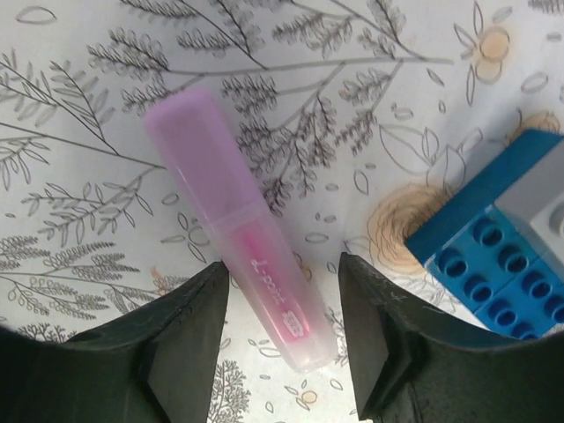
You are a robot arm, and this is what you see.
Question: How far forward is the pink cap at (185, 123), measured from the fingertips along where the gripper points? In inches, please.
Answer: 0.9 inches

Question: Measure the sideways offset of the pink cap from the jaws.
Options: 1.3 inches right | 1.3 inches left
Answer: 1.3 inches left

